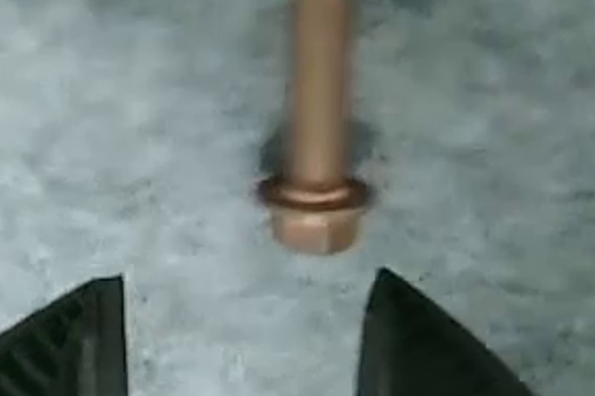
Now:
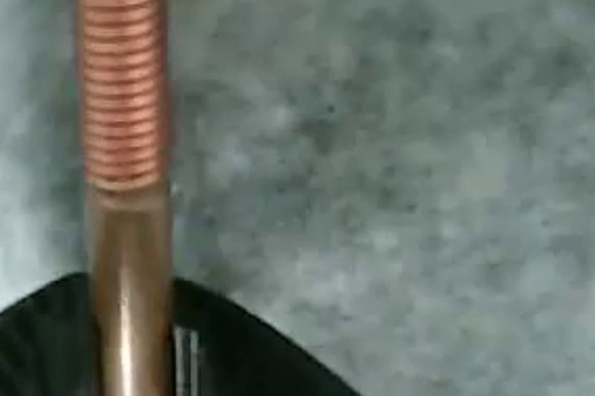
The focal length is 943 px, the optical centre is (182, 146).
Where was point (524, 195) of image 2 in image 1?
[582, 6]
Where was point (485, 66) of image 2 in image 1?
out of view
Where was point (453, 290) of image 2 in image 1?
[561, 105]
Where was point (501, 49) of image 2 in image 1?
out of view
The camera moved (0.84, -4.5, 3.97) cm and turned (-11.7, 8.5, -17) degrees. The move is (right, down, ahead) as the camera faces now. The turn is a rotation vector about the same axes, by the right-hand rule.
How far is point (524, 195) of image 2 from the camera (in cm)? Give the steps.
Same point in image 1: (582, 6)
Lens distortion: small
Without the rotation = (582, 6) rotated by (11.7, -8.5, 17) degrees = (490, -80)
Disparity in y = -80 - 195 = -275 px
Pixels from centre = -80 - 146 = -226 px
Depth = (focal length · move down - pixels from centre · move ahead) / disparity = (943 · (-4.5) - (-226) · 3.97) / (-275) = (-4243.5 - (-897.22)) / (-275) = -3346.28 / (-275) = 12.2 cm
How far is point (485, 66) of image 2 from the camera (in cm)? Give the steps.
Same point in image 1: out of view, so can't triangulate
Estimated depth ≈ 11.1 cm
